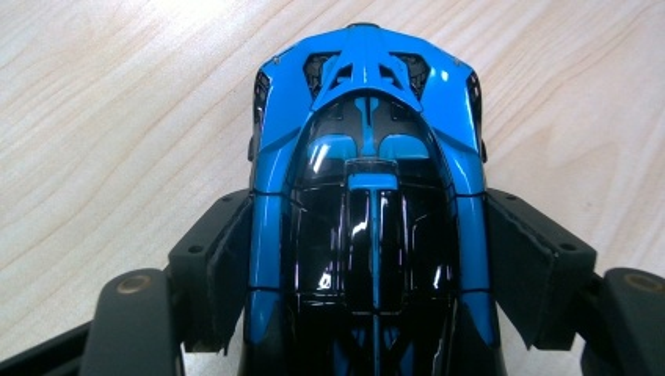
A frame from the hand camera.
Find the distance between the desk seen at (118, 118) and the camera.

12.7 centimeters

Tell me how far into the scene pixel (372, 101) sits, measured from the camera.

8.7 centimeters

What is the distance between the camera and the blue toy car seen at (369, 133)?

8.5 centimeters

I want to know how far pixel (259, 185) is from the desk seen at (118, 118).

8.0 centimeters

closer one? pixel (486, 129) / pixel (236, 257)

pixel (236, 257)

